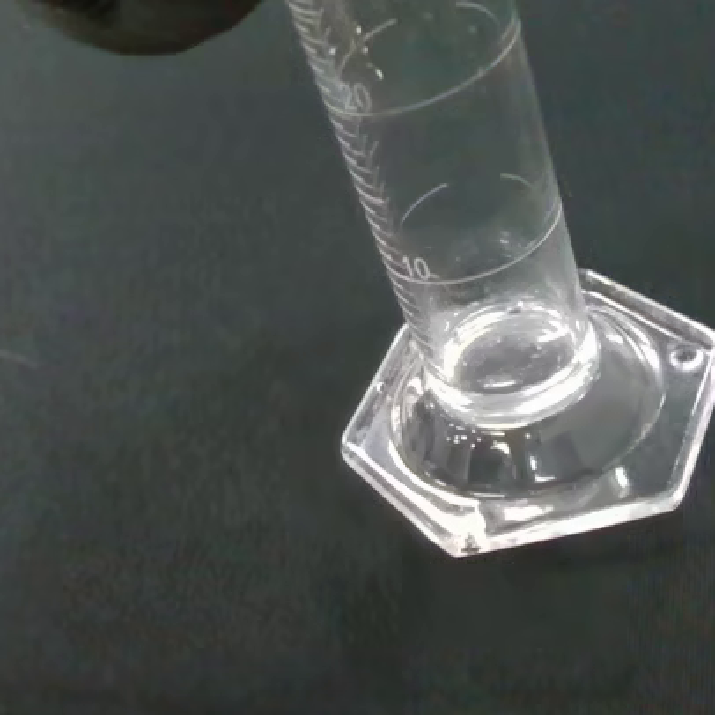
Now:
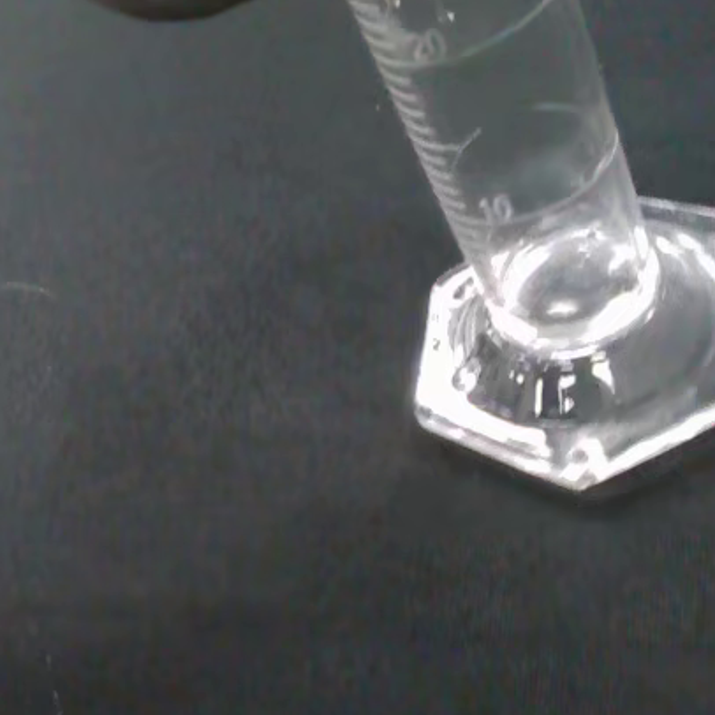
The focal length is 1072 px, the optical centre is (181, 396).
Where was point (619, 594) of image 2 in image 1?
out of view
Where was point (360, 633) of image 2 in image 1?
out of view
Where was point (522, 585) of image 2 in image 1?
[483, 699]
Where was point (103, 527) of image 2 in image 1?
[75, 608]
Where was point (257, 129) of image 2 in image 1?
[242, 217]
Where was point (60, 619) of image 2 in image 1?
[29, 699]
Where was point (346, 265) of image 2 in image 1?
[323, 362]
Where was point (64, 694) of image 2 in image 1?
out of view
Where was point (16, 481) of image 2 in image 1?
out of view
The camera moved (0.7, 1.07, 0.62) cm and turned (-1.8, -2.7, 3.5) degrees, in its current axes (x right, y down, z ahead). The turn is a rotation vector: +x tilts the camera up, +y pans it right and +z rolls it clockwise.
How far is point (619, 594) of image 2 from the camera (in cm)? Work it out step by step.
In image 1: out of view, so can't triangulate
Depth ~ 15.9 cm
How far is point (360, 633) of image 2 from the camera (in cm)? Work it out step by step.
In image 1: out of view, so can't triangulate
Depth ~ 17.3 cm
